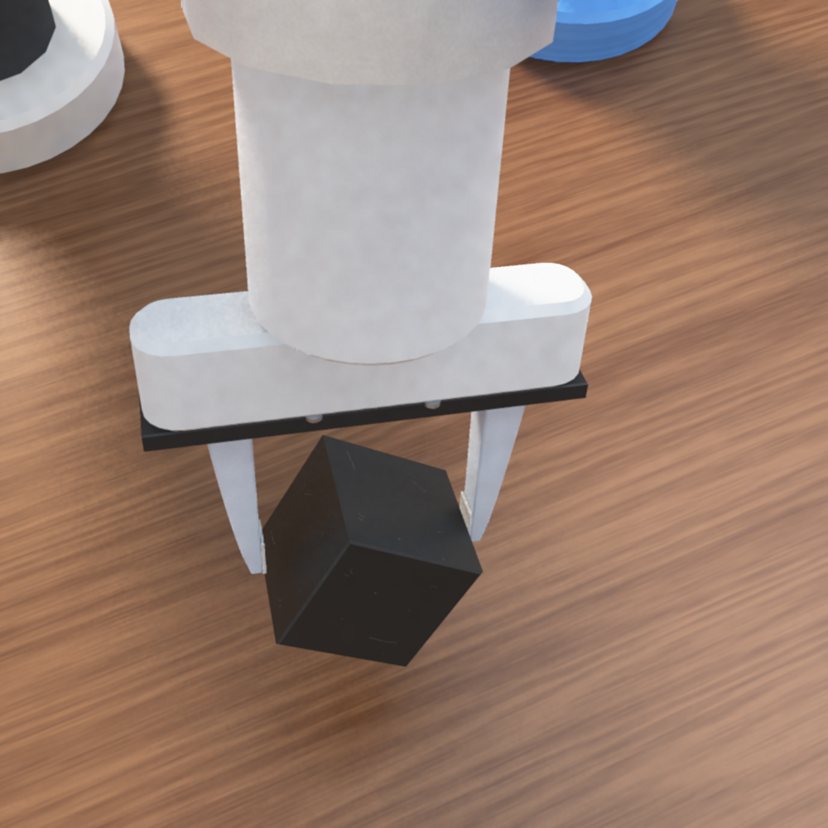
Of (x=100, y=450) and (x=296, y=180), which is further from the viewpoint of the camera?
(x=100, y=450)

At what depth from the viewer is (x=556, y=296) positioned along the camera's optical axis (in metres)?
0.292

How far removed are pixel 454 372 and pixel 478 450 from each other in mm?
41

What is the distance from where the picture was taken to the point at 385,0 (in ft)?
0.642

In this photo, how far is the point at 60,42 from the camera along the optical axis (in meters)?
0.554

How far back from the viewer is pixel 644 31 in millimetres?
605

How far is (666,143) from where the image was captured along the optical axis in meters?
0.584

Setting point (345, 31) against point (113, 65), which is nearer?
point (345, 31)

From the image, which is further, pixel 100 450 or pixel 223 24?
pixel 100 450

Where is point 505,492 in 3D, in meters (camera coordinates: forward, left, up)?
(0.478, -0.041, -0.035)

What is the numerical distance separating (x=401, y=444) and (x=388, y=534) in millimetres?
166

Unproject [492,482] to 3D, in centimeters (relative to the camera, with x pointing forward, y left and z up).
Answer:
(33.5, -2.5, -2.1)

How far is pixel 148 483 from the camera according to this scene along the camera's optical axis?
0.473 meters

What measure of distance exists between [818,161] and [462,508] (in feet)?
1.155

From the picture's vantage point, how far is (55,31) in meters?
0.558

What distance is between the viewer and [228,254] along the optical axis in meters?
0.536

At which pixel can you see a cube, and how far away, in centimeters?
(366,555), 31.6 centimeters

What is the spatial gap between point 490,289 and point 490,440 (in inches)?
2.01
